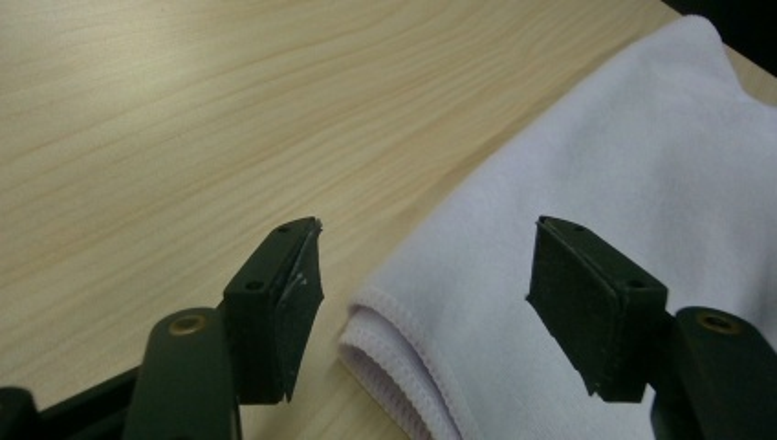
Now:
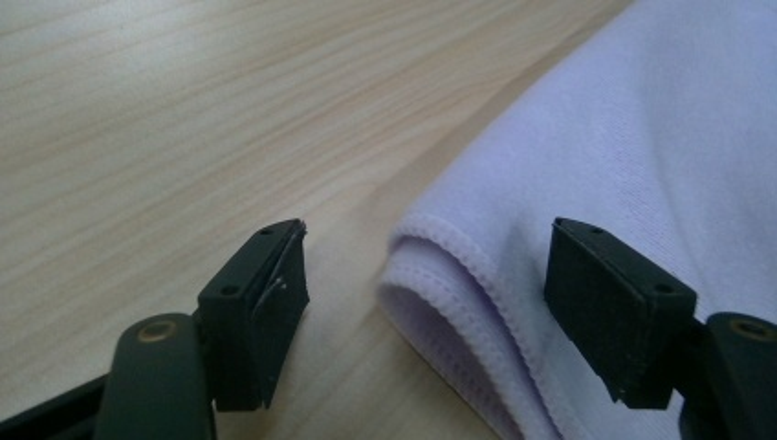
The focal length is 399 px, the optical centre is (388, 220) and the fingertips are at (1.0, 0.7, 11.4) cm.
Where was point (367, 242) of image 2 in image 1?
[332, 307]
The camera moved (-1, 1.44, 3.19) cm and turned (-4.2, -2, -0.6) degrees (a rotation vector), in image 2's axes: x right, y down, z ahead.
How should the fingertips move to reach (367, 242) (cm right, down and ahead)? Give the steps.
In image 1: (332, 307)
Lens distortion: small
With the camera's turn undone = (332, 307) rotated by (4.2, 2, 0.6) degrees = (346, 276)
Disparity in y = 276 − 242 = 34 px
Pixels from centre = 276 − 220 = 56 px
Depth = (focal length × move down − pixels from centre × move ahead) / disparity = (399 × 1.44 − 56 × 3.19) / 34 = (574.56 − 178.64) / 34 = 395.92 / 34 = 11.6 cm
Right of the camera = (x − centre x) × depth / focal length = (367 − 388) × 11.6 / 399 = -0.6 cm
Down from the camera = (y − centre y) × depth / focal length = (242 − 220) × 11.6 / 399 = 0.6 cm
From the fingertips = (right, down, depth) − fingertips = (-0.6, 0.6, 11.6) − (1.0, 0.7, 11.4) = (-1.6, -0.1, 0.2) cm
Between the fingers? yes
